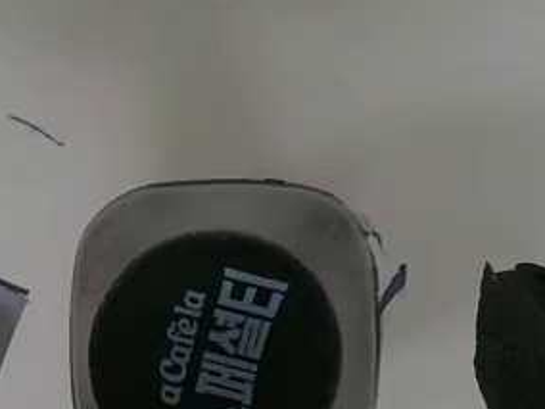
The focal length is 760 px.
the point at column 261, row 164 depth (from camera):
0.282 metres
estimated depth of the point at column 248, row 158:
0.282 metres
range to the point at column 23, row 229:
0.276 metres
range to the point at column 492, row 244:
0.282 metres
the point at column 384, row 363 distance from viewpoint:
0.276 metres
